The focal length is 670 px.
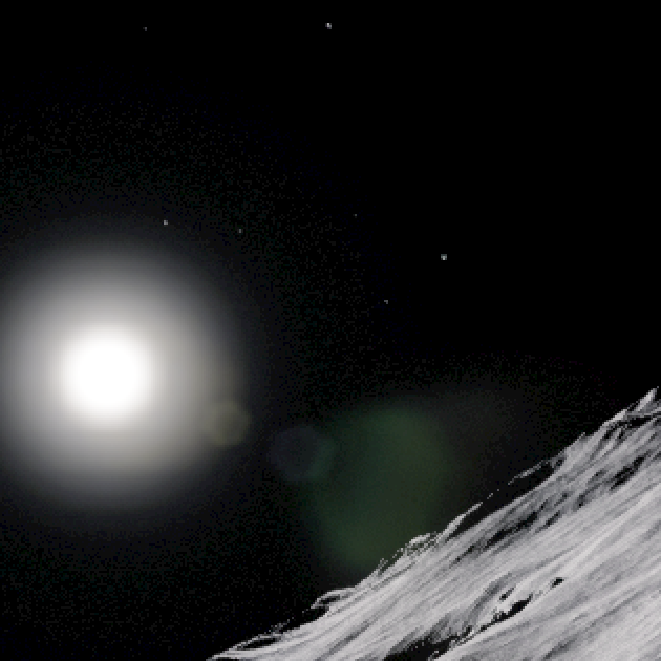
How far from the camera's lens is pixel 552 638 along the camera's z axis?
198 feet

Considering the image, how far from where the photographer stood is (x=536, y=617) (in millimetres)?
75468

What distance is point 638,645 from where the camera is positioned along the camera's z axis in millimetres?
41475

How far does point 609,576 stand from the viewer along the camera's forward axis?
77.7 metres

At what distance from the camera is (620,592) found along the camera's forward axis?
6507 cm

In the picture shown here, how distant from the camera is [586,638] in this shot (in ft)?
177
